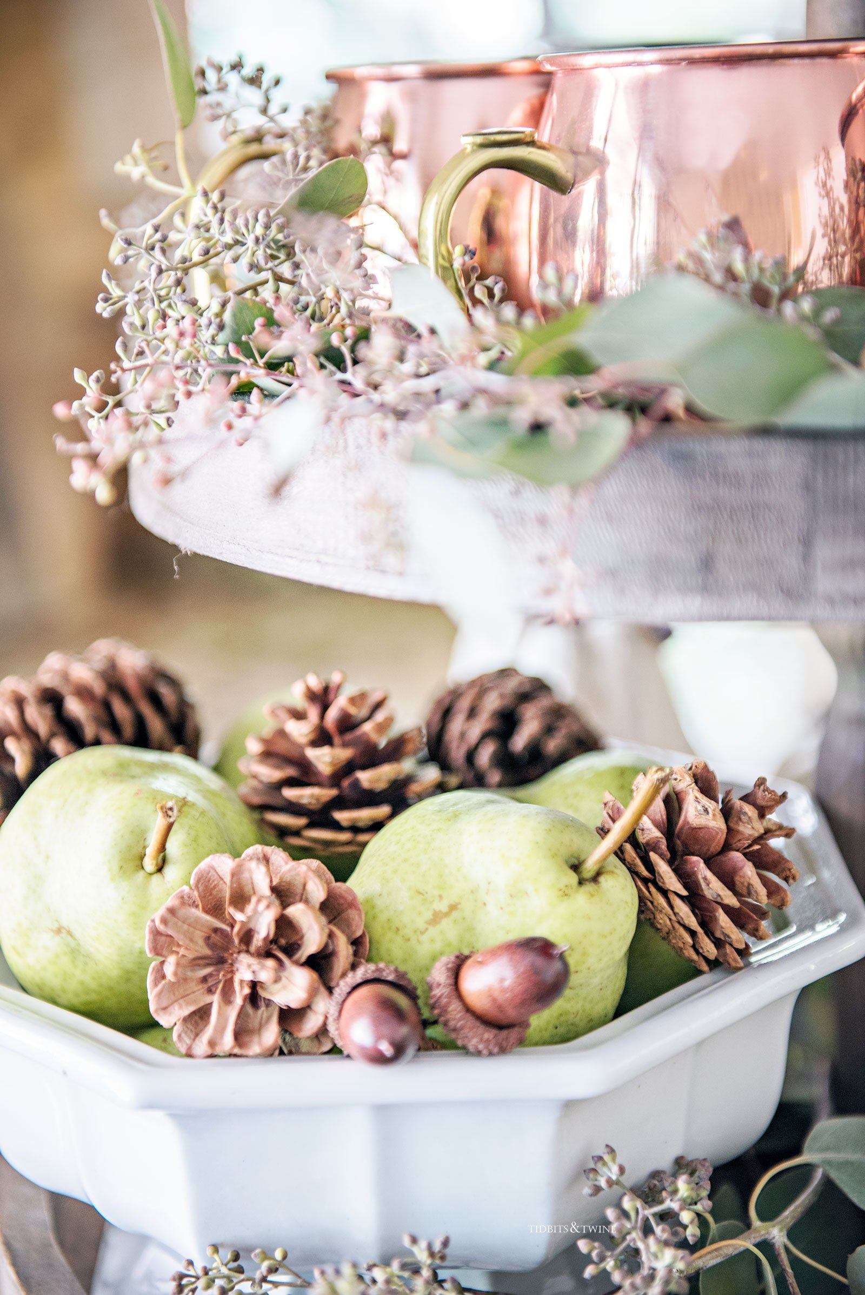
Can I get the width of the acorn at pixel (x=496, y=992) in cm? Format: JSON
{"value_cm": 2.5}
Can I get the width of the green pear at pixel (x=499, y=898) in cm? Format: JSON
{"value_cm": 7.5}
Can I get the width of the small pine cone at pixel (x=254, y=954) in cm? Format: JSON
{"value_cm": 5.5}
What depth does the camera see the small pine cone at pixel (x=254, y=954) at in cm? Format: JSON
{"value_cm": 41.9}
